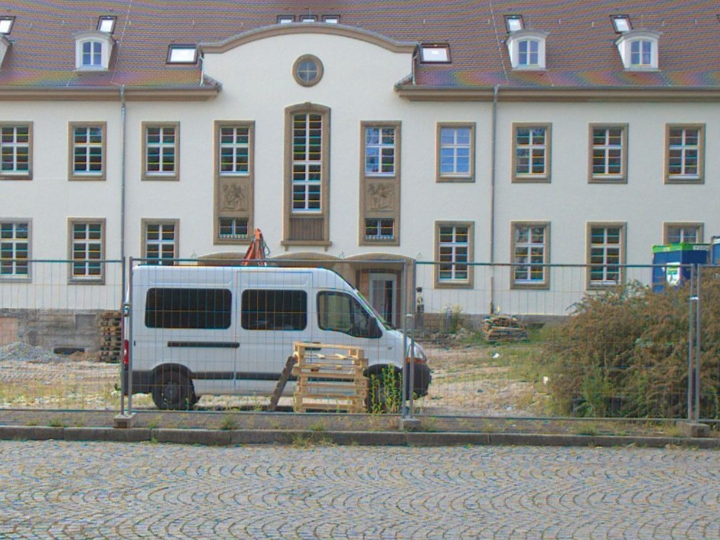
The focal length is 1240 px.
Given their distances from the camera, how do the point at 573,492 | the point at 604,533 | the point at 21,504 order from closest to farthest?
the point at 604,533 < the point at 21,504 < the point at 573,492

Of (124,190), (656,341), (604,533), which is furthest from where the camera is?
(124,190)

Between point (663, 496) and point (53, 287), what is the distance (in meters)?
41.5

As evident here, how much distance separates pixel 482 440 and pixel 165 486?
229 inches

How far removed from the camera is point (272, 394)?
68.1ft

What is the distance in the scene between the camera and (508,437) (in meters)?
15.0

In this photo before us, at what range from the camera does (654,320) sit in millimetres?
18271

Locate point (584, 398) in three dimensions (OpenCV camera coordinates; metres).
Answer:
(3.23, 1.77, 18.13)

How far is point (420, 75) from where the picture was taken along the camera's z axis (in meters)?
50.1

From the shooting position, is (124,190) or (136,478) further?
(124,190)

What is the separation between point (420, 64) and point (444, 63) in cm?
95

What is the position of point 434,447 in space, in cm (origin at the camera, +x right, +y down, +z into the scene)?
(87, 197, 1444)

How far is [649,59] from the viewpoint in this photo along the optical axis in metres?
51.0

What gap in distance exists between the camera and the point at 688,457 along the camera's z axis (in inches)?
533

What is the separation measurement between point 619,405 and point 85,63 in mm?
37806

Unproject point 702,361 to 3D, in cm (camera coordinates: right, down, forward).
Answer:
(422, 109, 1574)

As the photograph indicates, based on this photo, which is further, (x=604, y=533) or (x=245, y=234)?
(x=245, y=234)

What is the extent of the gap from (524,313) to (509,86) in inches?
334

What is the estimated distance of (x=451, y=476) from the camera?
1128 cm

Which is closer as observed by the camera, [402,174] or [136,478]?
[136,478]

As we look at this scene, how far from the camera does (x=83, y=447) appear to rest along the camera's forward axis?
44.6ft

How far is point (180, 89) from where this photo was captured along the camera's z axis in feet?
159

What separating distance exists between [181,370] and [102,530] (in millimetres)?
13007
